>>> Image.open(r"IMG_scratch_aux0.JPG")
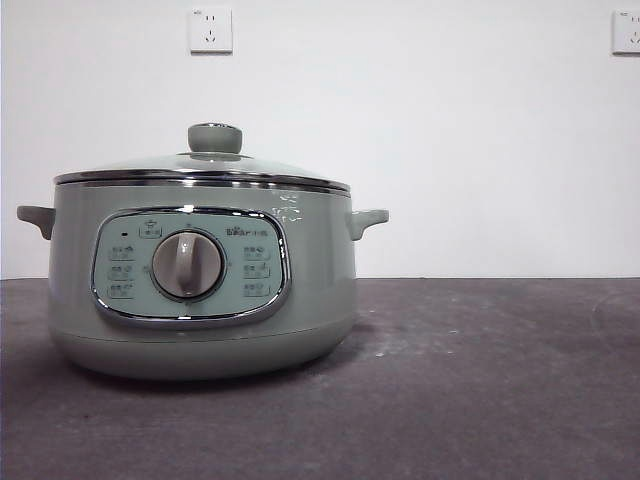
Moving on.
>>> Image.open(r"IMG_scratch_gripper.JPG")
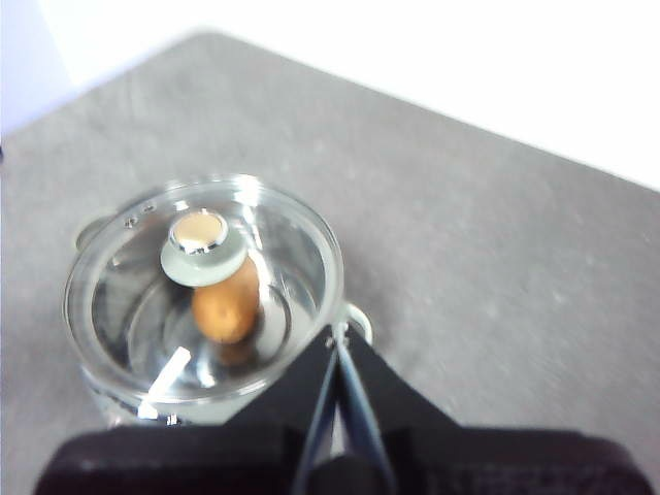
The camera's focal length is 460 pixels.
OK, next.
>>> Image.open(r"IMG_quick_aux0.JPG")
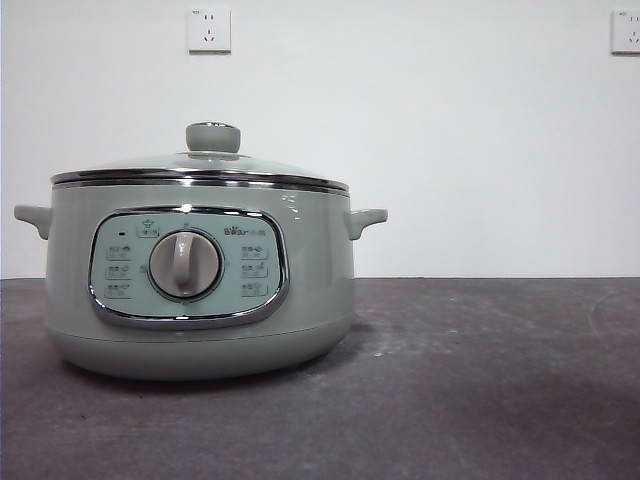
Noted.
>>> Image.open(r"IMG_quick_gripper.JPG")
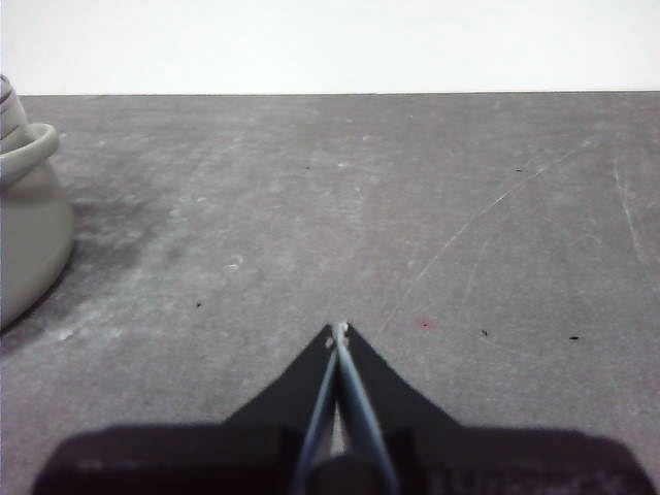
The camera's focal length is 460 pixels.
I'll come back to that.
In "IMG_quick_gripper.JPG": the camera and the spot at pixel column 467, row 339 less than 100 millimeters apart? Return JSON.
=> {"result": false}
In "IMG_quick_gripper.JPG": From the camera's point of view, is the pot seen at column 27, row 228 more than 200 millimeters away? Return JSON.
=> {"result": true}
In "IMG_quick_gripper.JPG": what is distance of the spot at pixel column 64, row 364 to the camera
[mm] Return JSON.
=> {"result_mm": 288}
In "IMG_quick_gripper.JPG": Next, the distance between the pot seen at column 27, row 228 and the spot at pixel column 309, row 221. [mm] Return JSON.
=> {"result_mm": 211}
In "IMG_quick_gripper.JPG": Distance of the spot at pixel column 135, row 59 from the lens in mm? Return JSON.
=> {"result_mm": 772}
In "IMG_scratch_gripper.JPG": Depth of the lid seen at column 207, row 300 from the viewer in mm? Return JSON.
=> {"result_mm": 435}
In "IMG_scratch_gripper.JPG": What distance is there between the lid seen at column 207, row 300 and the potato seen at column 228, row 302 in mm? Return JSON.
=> {"result_mm": 19}
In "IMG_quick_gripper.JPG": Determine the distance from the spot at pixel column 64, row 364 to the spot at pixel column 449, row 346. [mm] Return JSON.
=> {"result_mm": 237}
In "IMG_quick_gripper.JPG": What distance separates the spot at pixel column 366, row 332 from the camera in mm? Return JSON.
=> {"result_mm": 298}
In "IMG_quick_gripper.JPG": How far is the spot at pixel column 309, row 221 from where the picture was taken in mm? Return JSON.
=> {"result_mm": 418}
